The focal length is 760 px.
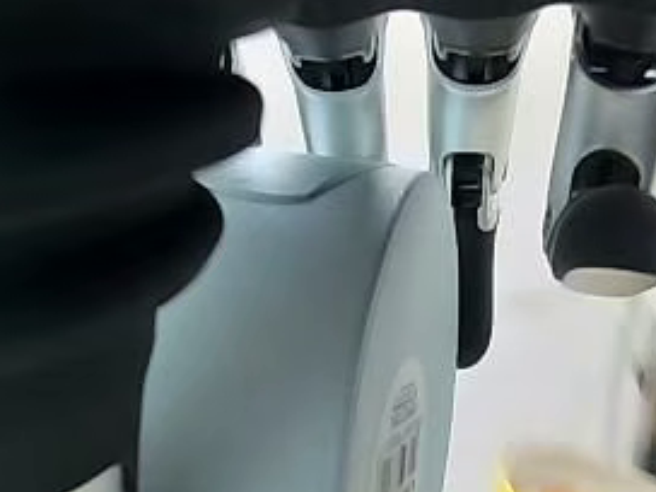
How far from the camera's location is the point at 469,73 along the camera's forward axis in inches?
5.30

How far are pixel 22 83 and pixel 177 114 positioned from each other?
1.1 centimetres

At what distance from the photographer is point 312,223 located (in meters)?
0.101

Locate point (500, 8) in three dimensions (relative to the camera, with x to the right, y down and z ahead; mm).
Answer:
(19, -25, 85)

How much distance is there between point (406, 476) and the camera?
0.117 meters

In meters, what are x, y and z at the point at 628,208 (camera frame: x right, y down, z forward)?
(0.052, -0.006, 0.129)

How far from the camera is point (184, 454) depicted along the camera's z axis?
9.2 centimetres

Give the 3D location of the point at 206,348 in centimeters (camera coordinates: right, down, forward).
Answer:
(-1.5, 1.3, 9.4)

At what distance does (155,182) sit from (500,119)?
0.332 ft

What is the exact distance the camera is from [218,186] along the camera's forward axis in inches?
4.24

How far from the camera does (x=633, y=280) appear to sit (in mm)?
130

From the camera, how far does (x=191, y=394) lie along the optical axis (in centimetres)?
9.3

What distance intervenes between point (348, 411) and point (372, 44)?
0.064 meters

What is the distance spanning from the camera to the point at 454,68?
13.5 cm

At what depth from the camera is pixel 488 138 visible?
148 mm

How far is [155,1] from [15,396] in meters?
0.029

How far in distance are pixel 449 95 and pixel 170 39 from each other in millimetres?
93
